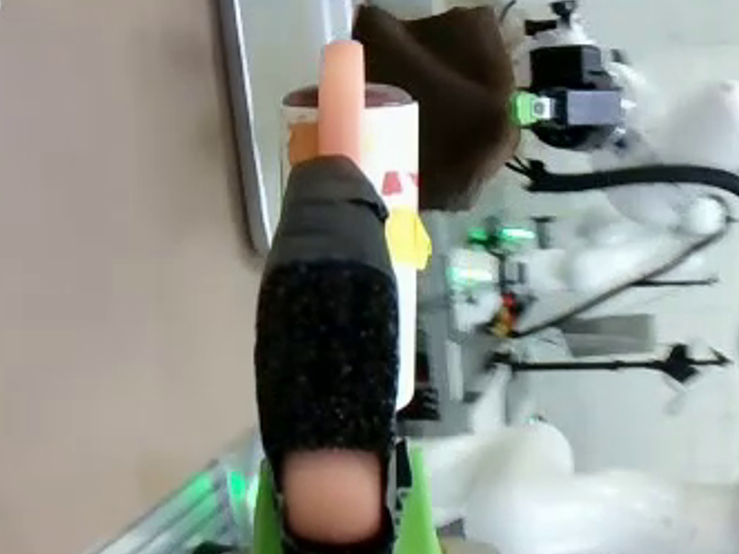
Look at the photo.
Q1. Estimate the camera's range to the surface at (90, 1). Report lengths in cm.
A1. 52.9 cm

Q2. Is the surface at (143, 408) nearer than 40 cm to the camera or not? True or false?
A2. false

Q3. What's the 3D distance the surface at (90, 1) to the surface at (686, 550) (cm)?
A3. 83.1 cm

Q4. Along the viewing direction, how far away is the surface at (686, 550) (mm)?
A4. 848 mm

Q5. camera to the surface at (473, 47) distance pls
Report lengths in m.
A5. 0.541 m

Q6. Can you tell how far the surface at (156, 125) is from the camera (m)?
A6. 0.610 m

